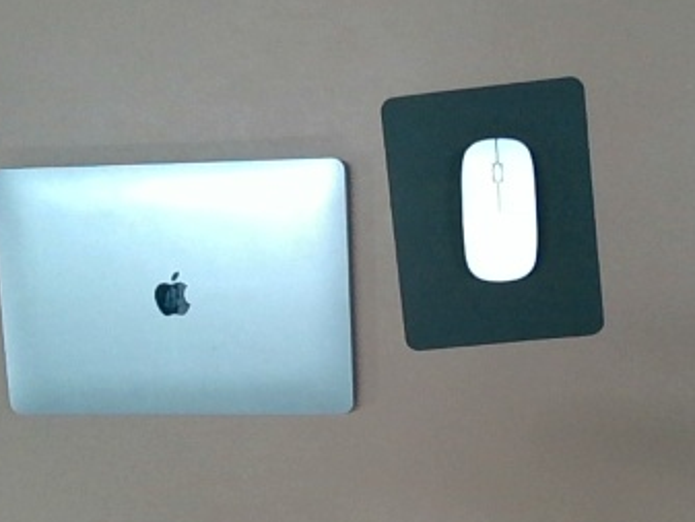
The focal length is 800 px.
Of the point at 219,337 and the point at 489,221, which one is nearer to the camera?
the point at 489,221

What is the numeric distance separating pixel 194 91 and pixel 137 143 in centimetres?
6.6

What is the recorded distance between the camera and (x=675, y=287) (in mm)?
623

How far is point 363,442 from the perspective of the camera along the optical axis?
677mm

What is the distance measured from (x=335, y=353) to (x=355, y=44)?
253mm

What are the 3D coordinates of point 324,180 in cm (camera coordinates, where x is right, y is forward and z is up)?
(-1.7, 65.9, 6.5)

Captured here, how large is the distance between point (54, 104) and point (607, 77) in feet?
1.501

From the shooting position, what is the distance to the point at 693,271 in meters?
0.619

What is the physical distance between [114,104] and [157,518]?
35.8 centimetres

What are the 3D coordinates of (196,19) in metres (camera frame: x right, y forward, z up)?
(-0.121, 0.680, 0.197)

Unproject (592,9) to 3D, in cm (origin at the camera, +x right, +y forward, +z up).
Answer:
(19.4, 62.2, 19.9)

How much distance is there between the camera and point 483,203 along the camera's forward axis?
2.072 feet

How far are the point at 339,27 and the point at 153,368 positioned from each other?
324mm

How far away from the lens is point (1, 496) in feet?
2.422

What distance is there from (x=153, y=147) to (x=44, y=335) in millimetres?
188

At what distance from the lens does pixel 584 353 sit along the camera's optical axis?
0.639m

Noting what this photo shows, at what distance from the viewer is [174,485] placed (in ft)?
2.326

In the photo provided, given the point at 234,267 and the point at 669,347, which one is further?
the point at 234,267

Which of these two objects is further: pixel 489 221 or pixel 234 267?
pixel 234 267

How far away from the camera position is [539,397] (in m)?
0.648

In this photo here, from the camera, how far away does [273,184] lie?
2.191 ft
